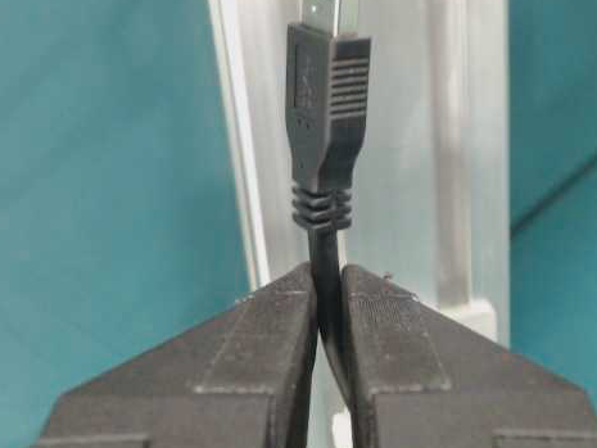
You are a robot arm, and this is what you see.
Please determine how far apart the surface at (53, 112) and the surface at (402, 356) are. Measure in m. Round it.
0.12 metres
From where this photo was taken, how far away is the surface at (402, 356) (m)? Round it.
0.11 metres
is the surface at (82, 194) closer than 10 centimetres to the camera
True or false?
false
